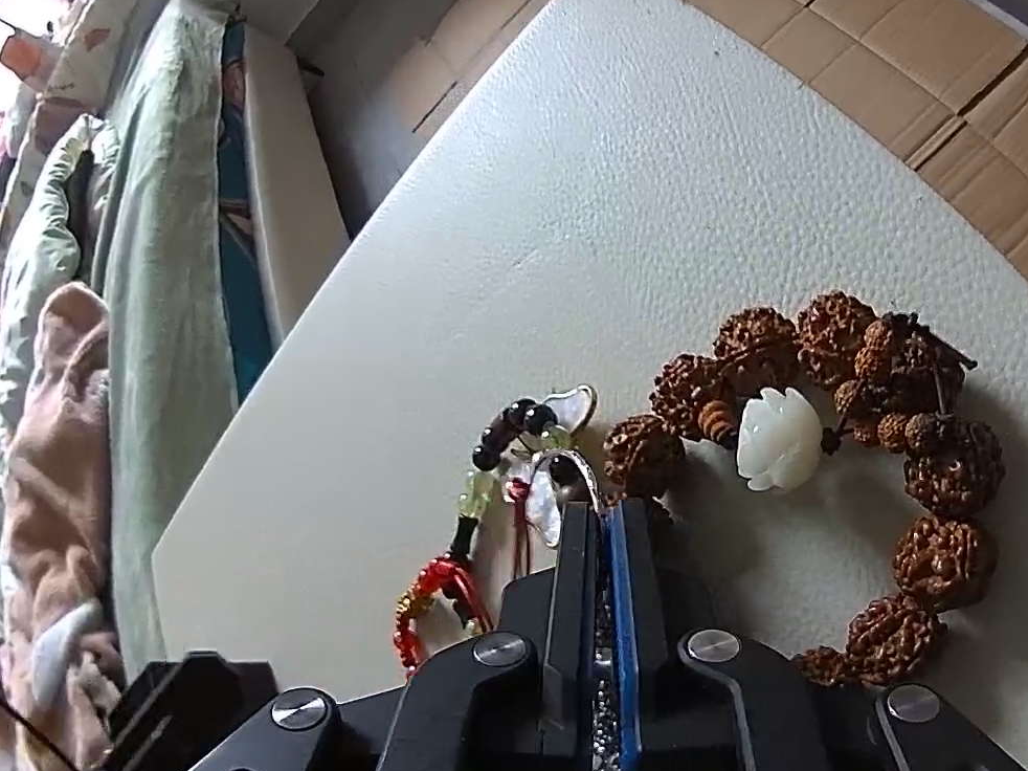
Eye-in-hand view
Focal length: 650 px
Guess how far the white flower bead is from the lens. 4.3 inches
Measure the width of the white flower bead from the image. 0.6 inches
